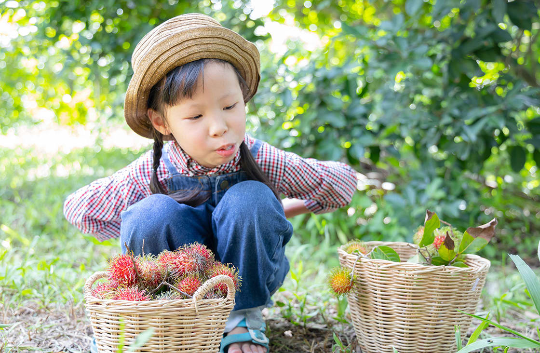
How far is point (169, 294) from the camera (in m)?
0.902
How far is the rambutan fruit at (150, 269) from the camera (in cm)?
93.0
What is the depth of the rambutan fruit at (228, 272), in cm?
96.7
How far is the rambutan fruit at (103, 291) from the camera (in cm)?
90.4
